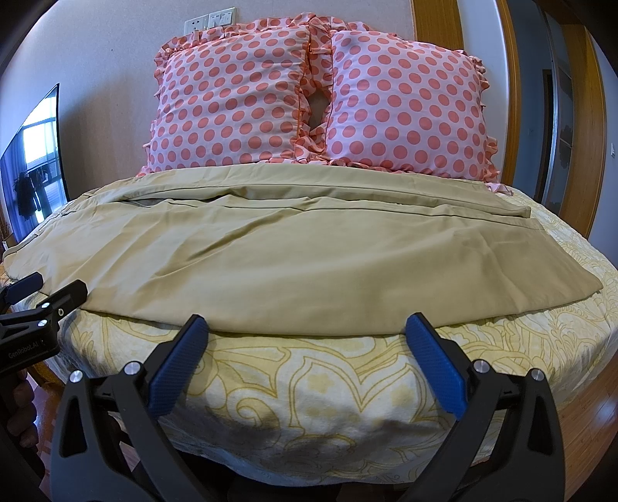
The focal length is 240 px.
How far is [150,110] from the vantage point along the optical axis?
21.06 inches

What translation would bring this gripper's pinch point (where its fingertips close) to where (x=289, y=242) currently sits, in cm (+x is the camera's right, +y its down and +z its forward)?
(-1.6, -4.5, 5.9)

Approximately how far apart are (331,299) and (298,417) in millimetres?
63

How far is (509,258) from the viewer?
0.16 metres

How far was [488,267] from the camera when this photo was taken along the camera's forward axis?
5.58 inches

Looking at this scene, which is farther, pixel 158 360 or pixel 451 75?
pixel 451 75

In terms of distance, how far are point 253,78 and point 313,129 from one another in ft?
0.63

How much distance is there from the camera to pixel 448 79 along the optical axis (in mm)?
346

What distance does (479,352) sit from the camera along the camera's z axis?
9.2cm

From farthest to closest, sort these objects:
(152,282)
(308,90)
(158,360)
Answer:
(308,90) > (152,282) > (158,360)

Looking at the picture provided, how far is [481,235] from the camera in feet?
0.58

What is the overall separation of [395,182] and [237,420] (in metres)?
0.32

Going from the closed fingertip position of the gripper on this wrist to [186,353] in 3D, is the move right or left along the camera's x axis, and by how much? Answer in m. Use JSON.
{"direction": "left", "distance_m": 0.052}

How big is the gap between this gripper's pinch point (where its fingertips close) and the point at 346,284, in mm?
28

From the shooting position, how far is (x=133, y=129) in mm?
565

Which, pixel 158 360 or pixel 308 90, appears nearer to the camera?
pixel 158 360

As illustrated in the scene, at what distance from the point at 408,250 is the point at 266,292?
10.2 centimetres

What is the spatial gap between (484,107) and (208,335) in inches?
31.99

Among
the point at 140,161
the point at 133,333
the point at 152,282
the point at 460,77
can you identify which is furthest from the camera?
the point at 140,161

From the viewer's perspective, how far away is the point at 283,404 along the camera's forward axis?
0.08 meters

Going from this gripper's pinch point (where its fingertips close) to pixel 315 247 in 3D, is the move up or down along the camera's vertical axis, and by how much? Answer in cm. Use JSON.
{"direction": "up", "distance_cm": 4.1}

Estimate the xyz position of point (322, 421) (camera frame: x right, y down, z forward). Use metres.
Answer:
(0.006, 0.066, 0.076)

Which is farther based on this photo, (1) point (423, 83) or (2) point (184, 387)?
(1) point (423, 83)

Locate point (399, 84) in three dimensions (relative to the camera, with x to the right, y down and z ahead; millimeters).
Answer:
(186, -340, 366)

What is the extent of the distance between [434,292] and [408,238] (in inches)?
2.75

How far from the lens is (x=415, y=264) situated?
0.473 feet

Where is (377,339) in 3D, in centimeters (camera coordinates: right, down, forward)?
(3.5, 4.4, 11.0)
